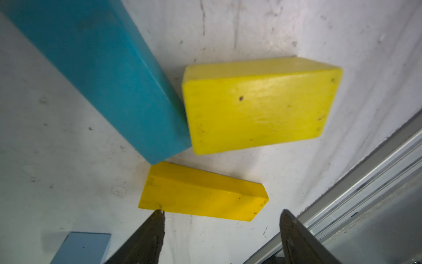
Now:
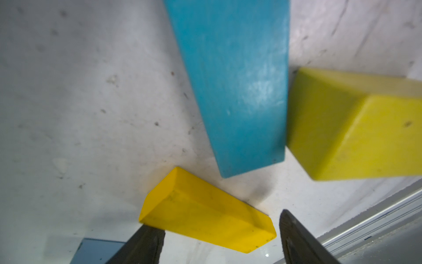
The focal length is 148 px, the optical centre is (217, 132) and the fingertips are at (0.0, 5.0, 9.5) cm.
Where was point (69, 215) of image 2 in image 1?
[50, 211]
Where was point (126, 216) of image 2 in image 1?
[97, 209]
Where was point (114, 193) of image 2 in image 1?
[79, 189]
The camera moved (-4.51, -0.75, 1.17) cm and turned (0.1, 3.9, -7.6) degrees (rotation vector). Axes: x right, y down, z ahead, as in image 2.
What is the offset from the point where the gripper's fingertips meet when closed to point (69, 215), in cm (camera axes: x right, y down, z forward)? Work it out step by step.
Match in image 1: (50, 211)
Lens distortion: small
Without the rotation = (50, 211) rotated by (-0.1, -3.9, 7.6) degrees = (15, 193)
Disparity in x = 15 - 69 = -54 px
Pixels from centre = 15 - 217 = -202 px
Depth = (focal length * move right - pixels from centre * move ahead) / disparity = (148 * (-4.51) - (-202) * 1.17) / (-54) = (-667.48 - (-236.34)) / (-54) = -431.14 / (-54) = 8.0 cm
Right of the camera ~ -8.0 cm
Down from the camera ~ 4.2 cm
From the fingertips = (right, down, depth) - fingertips = (-8.0, 4.2, 8.0) - (0.0, 5.0, 9.5) = (-8.0, -0.8, -1.5) cm
Between the fingers? no
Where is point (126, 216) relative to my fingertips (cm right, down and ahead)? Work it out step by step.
Match in image 1: (97, 209)
Lens distortion: small
Without the rotation = (97, 209) rotated by (-0.1, -3.9, 7.6) degrees = (69, 196)
Disparity in x = 69 - 126 = -57 px
Pixels from centre = 69 - 217 = -148 px
Depth = (focal length * move right - pixels from centre * move ahead) / disparity = (148 * (-4.51) - (-148) * 1.17) / (-57) = (-667.48 - (-173.16)) / (-57) = -494.32 / (-57) = 8.7 cm
Right of the camera ~ -5.4 cm
Down from the camera ~ 4.6 cm
From the fingertips = (right, down, depth) - fingertips = (-5.4, 4.6, 8.7) - (0.0, 5.0, 9.5) = (-5.4, -0.4, -0.8) cm
Between the fingers? no
